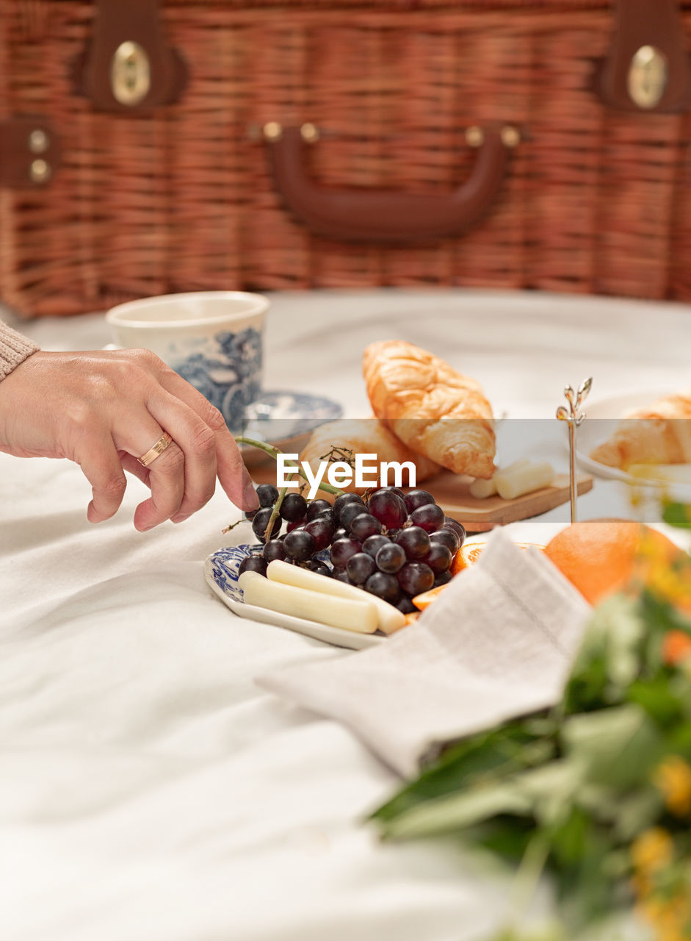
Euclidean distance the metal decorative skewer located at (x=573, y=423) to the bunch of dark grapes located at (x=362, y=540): 0.19 m
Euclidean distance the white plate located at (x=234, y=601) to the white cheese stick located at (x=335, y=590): 0.07 m
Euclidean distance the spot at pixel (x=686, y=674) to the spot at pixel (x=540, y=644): 0.16 m
